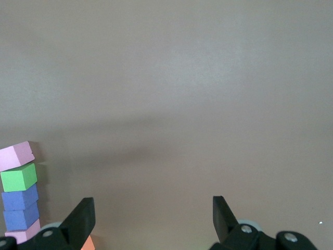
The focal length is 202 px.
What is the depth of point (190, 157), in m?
0.613
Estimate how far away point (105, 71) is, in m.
0.572
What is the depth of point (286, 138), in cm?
60.2
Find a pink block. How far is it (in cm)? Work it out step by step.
Position in the image: (16, 155)
Edges: (11, 146), (18, 167)
Apparent size = sqrt((18 - 11)^2 + (167 - 146)^2) = 22 px
Actual size ≈ 6.0 cm
Distance = focal length * actual size / apparent size = 202 * 6.0 / 22 = 55.1 cm
